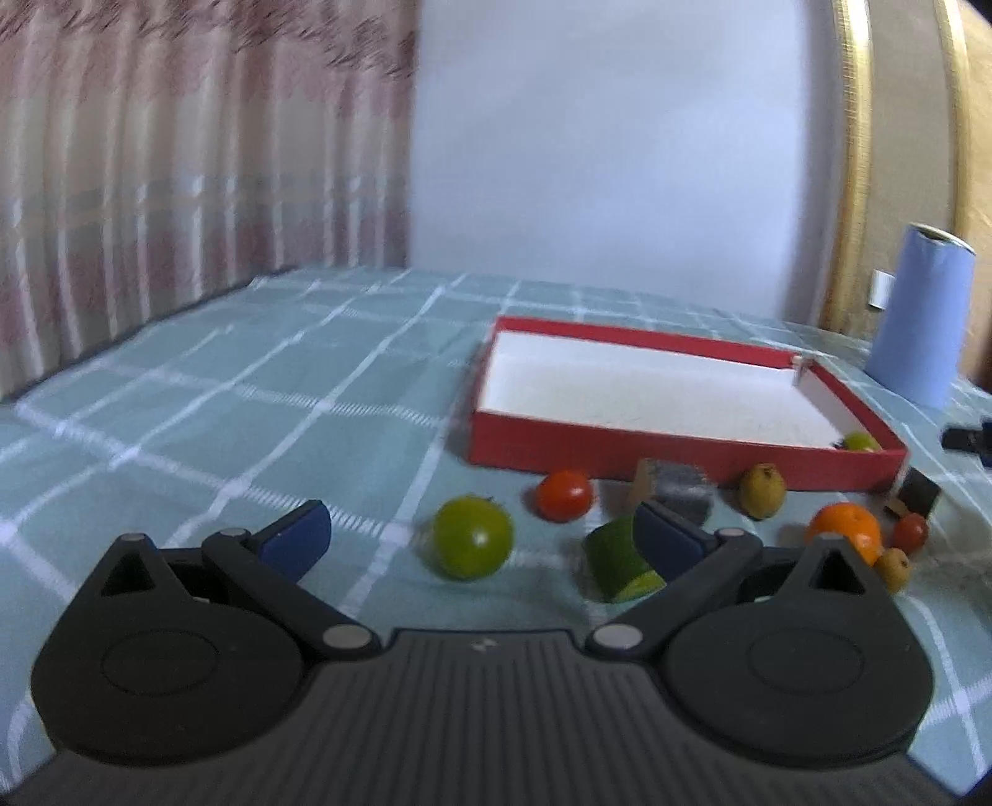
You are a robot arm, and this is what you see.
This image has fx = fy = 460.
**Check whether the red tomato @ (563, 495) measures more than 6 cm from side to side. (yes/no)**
No

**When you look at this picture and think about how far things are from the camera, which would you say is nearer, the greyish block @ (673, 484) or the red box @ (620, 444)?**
The greyish block is nearer the lens.

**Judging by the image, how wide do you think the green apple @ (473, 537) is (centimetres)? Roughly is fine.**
Something like 3 cm.

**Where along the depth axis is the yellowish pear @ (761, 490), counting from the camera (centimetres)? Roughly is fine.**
I'd say 21 cm.

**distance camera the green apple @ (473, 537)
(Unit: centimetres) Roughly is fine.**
Its depth is about 17 cm.

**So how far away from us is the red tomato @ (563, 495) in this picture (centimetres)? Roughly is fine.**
21 cm from the camera.

